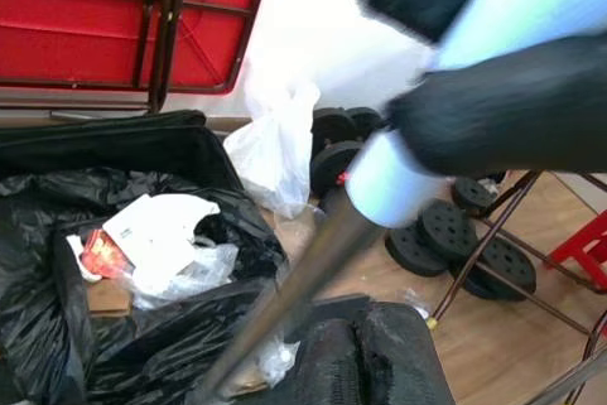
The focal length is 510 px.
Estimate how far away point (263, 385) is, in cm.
91.5
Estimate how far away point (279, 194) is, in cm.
122.6
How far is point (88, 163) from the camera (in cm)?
84.0
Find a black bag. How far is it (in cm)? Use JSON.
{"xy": [39, 186], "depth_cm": 77.3}
